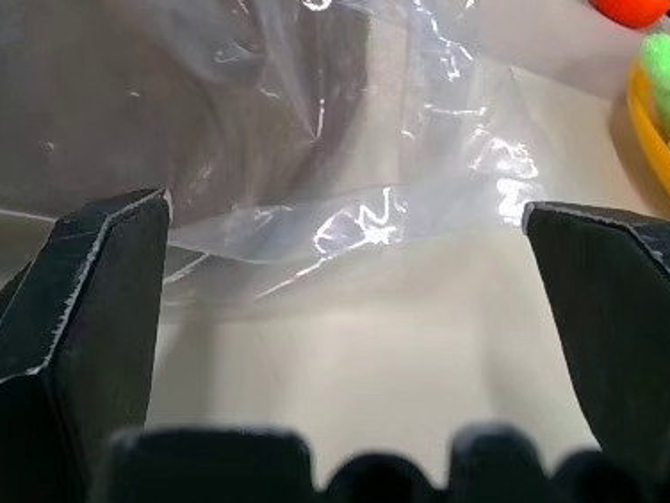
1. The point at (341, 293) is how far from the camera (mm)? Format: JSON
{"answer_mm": 158}
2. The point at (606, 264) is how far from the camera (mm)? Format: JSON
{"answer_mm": 84}
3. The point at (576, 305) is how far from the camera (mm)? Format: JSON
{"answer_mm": 95}
